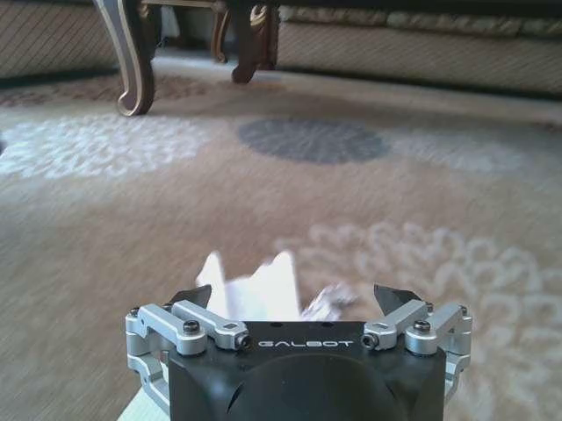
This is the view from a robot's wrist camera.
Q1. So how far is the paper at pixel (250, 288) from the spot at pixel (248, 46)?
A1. 135.4 cm.

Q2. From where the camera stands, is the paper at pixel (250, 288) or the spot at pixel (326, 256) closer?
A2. The paper at pixel (250, 288).

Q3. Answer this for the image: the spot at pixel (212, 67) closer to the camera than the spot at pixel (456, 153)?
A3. No.

